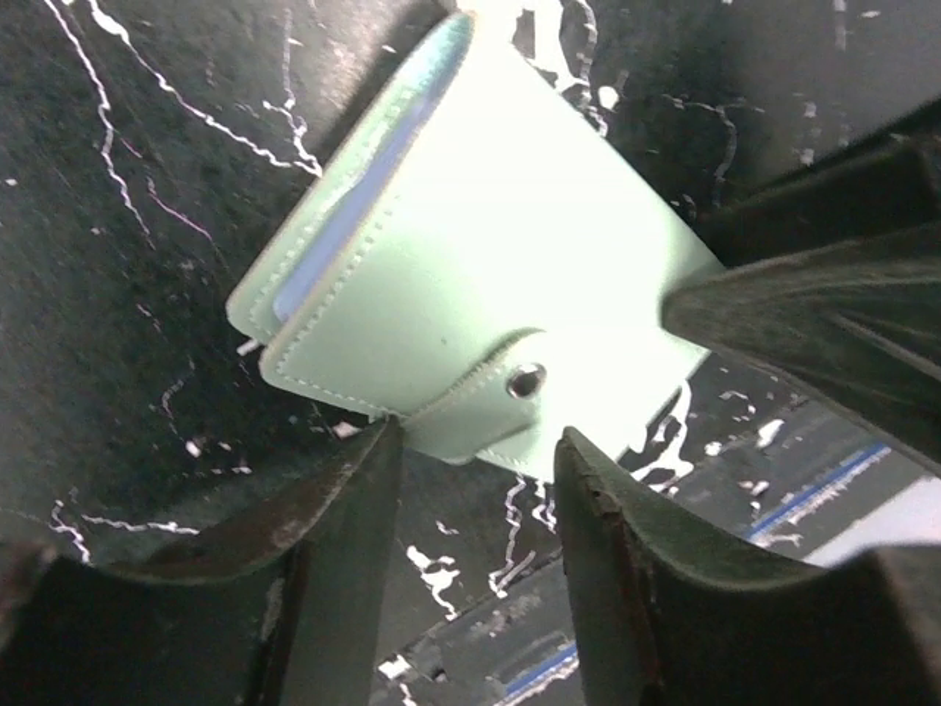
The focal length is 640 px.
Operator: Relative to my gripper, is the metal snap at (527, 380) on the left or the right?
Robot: right
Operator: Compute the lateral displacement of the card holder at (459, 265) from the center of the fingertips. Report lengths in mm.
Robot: left by 2 mm
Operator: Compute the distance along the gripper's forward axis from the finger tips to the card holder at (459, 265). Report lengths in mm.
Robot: 14 mm
